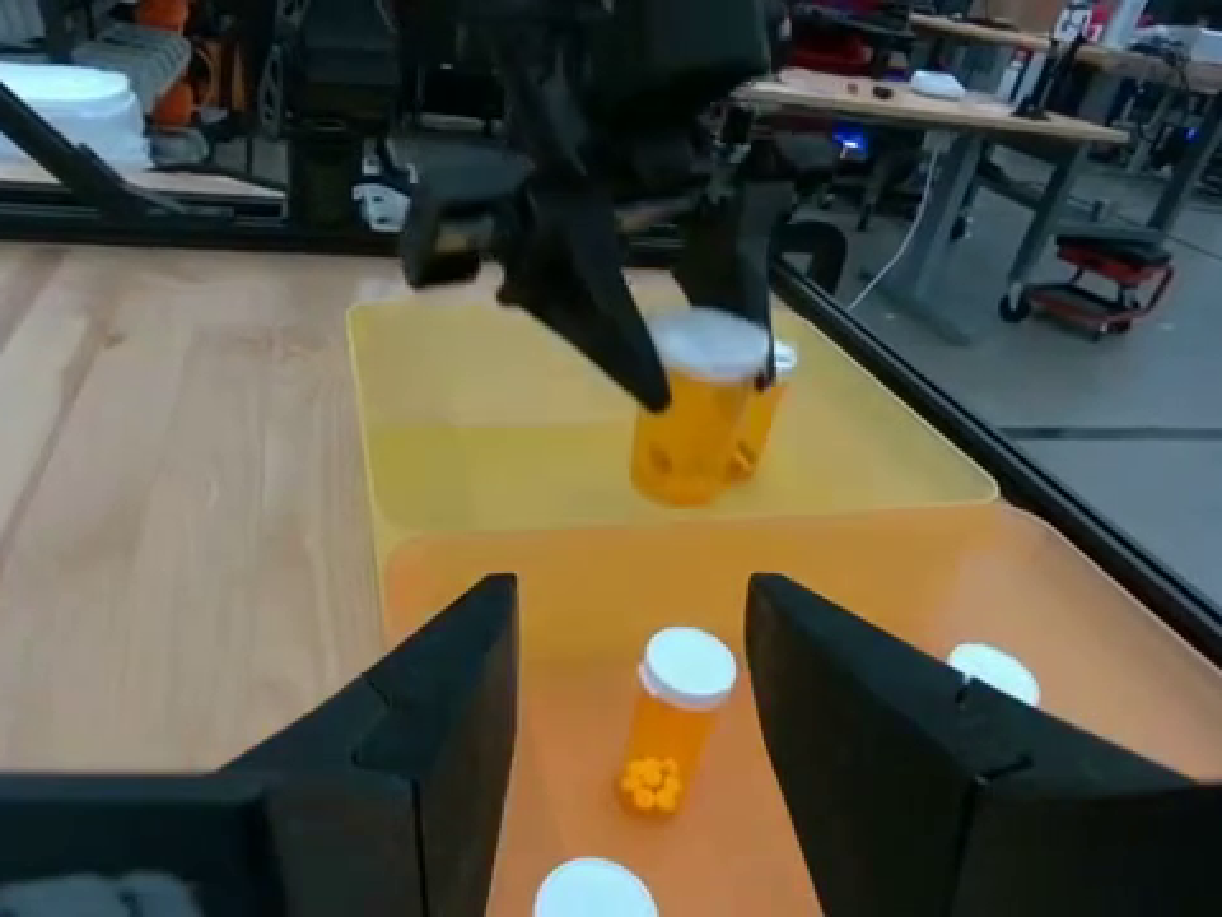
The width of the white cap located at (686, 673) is 0.026 metres.
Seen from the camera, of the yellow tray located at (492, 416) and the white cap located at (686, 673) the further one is the yellow tray.
